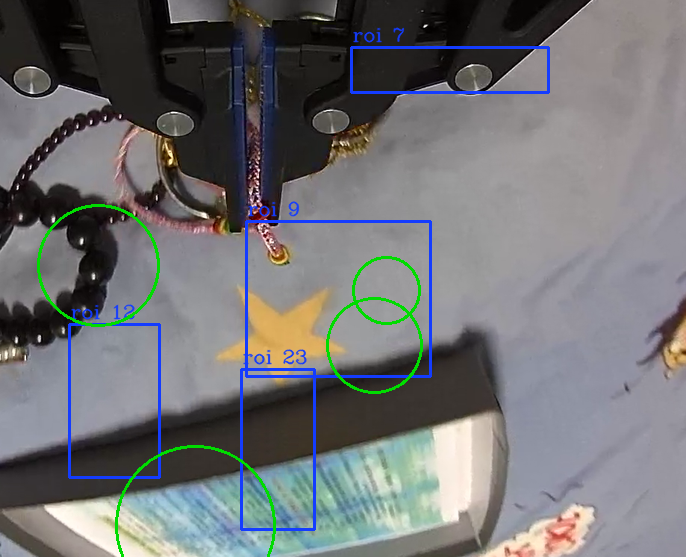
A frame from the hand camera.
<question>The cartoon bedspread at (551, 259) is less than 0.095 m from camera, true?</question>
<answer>No.</answer>
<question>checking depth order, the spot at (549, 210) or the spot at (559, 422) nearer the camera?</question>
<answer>The spot at (549, 210).</answer>
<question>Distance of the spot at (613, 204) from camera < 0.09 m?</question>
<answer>No.</answer>
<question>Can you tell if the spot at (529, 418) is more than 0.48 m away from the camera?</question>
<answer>No.</answer>
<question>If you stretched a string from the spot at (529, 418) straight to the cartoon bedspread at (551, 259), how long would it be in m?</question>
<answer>Approx. 0.109 m.</answer>
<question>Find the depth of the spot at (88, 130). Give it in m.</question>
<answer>Approx. 0.148 m.</answer>
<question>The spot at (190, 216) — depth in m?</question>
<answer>Approx. 0.166 m.</answer>
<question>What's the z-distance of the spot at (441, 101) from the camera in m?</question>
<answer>Approx. 0.147 m.</answer>
